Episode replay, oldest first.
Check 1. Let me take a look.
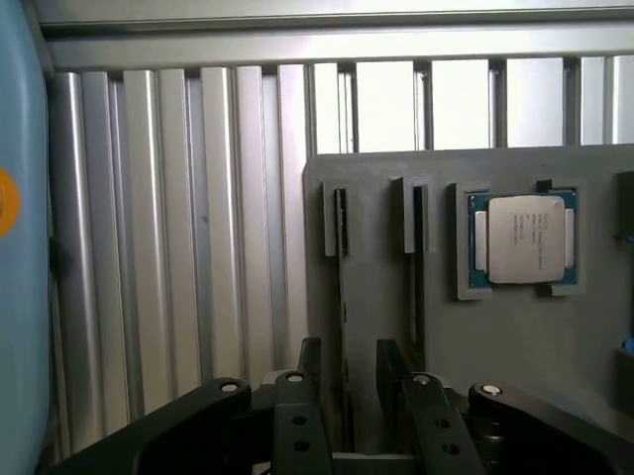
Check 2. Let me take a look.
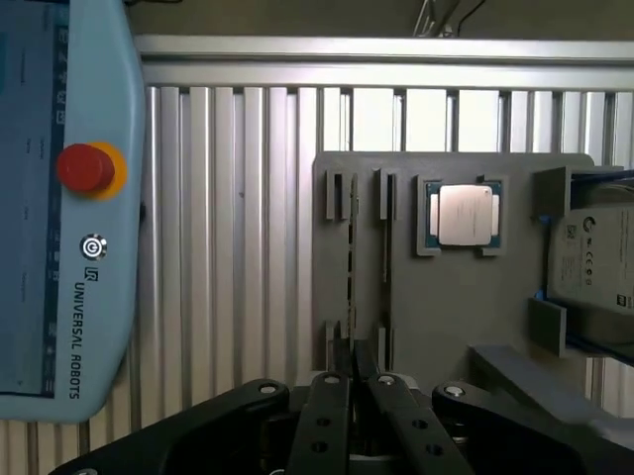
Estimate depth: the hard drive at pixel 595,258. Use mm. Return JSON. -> {"result_mm": 236}
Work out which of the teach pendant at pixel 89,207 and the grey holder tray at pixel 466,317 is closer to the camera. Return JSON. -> {"result": "teach pendant"}
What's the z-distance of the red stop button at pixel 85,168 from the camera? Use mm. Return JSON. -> {"result_mm": 231}
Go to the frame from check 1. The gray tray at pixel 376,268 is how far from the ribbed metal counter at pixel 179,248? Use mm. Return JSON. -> {"result_mm": 105}
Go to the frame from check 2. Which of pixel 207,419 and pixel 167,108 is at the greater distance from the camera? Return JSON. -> {"result": "pixel 167,108"}
